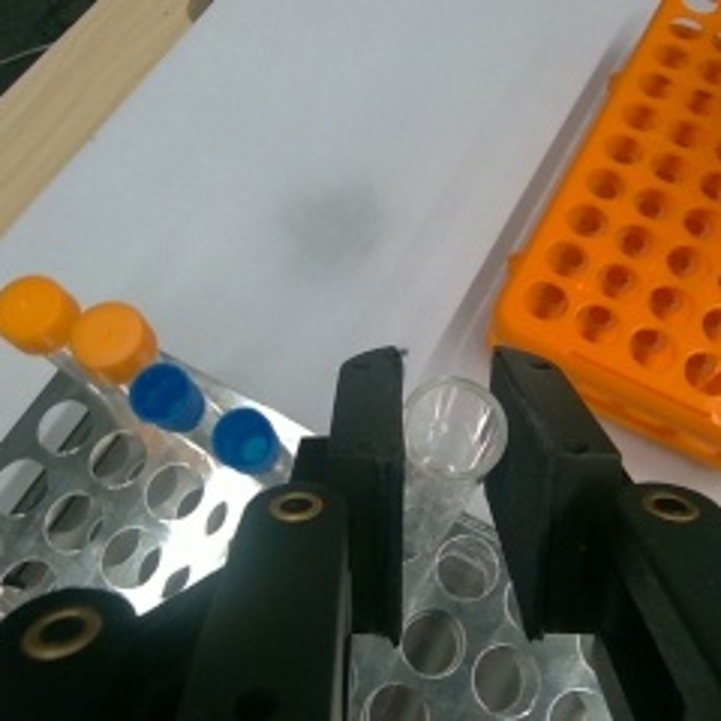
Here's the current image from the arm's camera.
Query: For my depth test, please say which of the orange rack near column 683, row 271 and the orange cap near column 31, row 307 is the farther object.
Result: orange rack
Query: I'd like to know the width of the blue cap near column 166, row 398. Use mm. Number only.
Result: 19
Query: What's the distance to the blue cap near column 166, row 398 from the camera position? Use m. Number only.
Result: 0.168
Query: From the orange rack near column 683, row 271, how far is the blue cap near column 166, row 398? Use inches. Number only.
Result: 8.6
